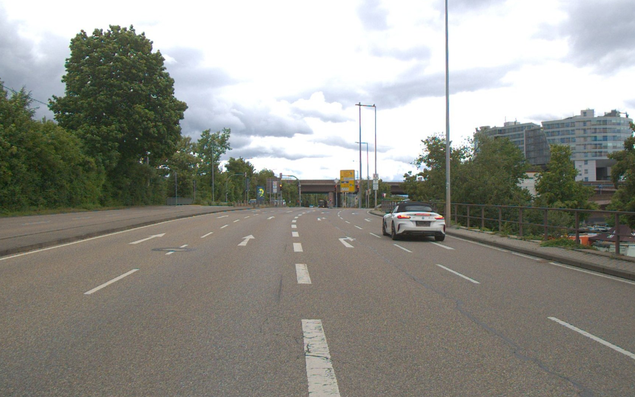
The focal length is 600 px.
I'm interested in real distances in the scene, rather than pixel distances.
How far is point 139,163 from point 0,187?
1337 inches

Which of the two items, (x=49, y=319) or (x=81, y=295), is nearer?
(x=49, y=319)

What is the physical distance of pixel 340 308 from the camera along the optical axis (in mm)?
8128

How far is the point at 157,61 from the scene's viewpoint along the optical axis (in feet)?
182

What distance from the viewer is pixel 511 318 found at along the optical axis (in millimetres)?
7664

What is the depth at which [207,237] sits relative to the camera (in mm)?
21254

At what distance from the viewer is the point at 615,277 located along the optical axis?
11954 mm

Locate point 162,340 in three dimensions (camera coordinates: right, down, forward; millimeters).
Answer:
(-1625, 1419, 6339)

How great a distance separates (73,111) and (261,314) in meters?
53.6

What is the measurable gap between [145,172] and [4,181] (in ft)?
101

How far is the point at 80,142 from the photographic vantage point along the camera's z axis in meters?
48.4

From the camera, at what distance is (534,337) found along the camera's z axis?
21.9 feet

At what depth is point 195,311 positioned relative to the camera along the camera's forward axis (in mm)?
7856

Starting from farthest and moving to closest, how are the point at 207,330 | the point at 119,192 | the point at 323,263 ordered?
the point at 119,192 → the point at 323,263 → the point at 207,330

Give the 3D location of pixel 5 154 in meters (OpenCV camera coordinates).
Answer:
(-17.98, -2.44, 35.01)

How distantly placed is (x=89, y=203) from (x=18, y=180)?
1192 cm

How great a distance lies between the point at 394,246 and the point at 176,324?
1222 cm

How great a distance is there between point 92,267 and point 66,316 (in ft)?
15.5

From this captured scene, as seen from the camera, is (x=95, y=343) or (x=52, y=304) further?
(x=52, y=304)

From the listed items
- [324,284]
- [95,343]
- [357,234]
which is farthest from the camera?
[357,234]

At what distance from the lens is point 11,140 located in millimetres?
35562

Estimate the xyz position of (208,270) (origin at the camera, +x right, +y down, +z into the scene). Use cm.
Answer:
(-216, 137, 1195)

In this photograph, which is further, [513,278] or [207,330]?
[513,278]
